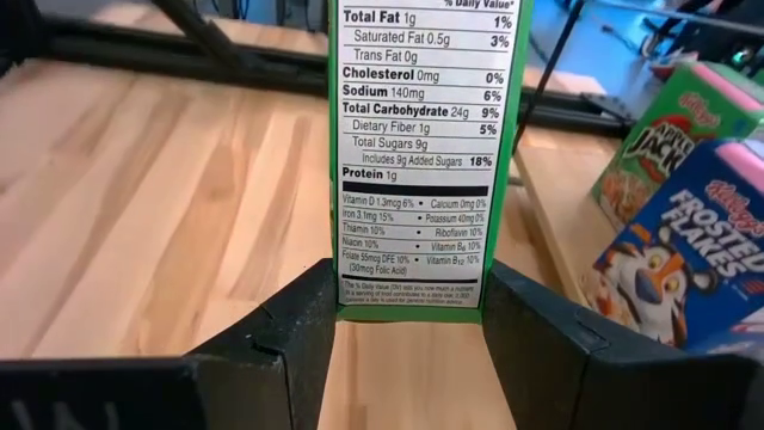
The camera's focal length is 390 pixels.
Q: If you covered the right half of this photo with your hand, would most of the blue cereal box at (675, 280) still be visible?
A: no
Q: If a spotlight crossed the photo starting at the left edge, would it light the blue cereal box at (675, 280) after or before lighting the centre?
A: after
